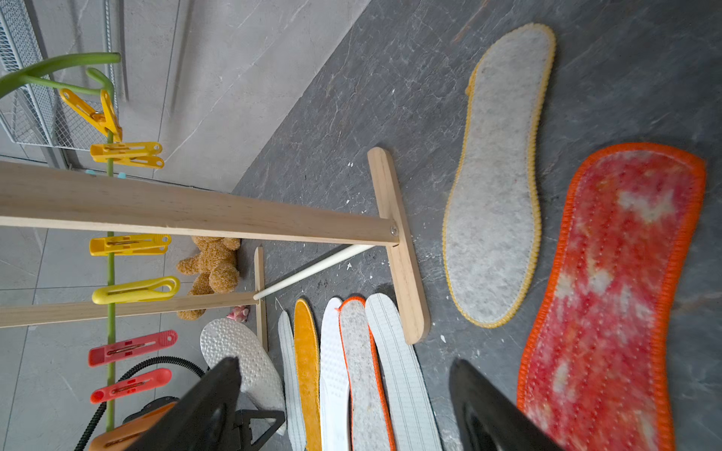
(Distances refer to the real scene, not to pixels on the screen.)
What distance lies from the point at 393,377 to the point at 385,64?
37.1cm

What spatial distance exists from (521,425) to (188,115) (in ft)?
2.324

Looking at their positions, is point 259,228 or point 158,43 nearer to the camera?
point 259,228

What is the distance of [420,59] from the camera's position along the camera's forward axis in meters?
0.298

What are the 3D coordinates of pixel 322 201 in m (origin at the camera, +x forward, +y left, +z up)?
(0.436, 0.044, 0.039)

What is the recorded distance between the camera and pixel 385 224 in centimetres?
28.0

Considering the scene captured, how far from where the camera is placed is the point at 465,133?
0.237 meters

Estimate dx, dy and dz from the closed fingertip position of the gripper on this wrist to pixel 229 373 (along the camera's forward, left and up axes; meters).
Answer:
(-0.008, 0.041, 0.003)

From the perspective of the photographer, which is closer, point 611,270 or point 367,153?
point 611,270

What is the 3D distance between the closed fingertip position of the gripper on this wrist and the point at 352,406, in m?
0.287

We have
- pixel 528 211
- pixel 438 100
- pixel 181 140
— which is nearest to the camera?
pixel 528 211

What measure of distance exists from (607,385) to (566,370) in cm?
1.9

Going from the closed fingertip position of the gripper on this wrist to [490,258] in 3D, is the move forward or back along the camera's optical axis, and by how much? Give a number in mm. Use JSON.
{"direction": "forward", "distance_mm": 118}

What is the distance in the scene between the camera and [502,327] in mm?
212

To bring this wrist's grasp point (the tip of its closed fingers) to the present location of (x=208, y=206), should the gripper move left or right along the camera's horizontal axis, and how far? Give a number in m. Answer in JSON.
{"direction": "left", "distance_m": 0.094}

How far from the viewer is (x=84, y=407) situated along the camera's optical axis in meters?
0.603

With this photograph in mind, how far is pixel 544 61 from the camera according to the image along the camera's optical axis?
0.196 metres

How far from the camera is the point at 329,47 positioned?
1.509 ft

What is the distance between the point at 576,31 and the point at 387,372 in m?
0.338

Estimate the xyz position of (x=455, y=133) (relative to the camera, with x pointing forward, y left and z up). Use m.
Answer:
(0.257, -0.110, 0.088)

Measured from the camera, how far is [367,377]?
313 mm

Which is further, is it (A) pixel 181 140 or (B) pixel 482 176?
(A) pixel 181 140

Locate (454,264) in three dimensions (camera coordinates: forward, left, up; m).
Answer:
(0.240, -0.101, -0.034)

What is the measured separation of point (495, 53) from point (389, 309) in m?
0.257

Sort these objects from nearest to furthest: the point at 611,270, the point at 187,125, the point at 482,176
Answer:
the point at 611,270, the point at 482,176, the point at 187,125

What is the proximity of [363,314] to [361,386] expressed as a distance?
8.2 cm

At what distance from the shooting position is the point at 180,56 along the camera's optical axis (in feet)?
1.472
